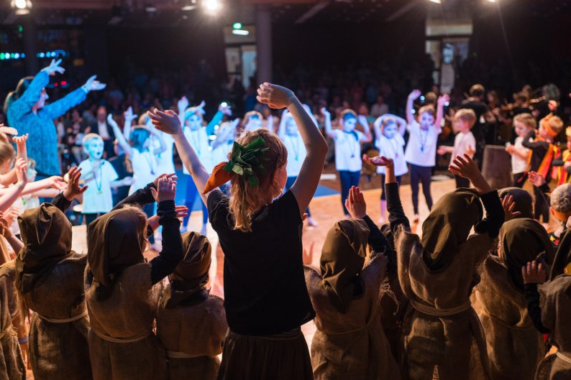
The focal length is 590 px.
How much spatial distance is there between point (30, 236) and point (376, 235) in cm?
153

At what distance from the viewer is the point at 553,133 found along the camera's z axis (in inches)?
257

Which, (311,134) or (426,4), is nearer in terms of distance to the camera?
(311,134)

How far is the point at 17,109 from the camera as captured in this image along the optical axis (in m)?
6.10

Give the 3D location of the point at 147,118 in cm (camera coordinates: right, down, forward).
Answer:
(-164, -85, 704)

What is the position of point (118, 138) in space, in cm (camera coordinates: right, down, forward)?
(-183, -56, 649)

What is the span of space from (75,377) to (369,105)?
13.4 m

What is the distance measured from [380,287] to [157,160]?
14.1ft

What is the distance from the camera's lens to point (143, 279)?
7.83ft

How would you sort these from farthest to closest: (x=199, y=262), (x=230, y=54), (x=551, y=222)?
(x=230, y=54), (x=551, y=222), (x=199, y=262)

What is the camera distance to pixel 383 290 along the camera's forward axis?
289 centimetres

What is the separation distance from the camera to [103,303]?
2.39 m

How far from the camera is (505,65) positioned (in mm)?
18594

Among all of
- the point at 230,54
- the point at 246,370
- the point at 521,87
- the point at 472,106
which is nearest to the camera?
the point at 246,370

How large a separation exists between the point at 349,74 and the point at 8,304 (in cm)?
1538

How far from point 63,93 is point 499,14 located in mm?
13336

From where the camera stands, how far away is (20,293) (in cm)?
265

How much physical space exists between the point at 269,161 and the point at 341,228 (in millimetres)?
557

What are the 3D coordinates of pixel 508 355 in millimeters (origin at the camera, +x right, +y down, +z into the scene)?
(1041, 771, 2771)

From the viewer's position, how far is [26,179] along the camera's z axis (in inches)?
137

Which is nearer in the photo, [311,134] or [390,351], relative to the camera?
[311,134]

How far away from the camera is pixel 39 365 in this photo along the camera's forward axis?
2.68 m

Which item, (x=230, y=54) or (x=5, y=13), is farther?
(x=230, y=54)
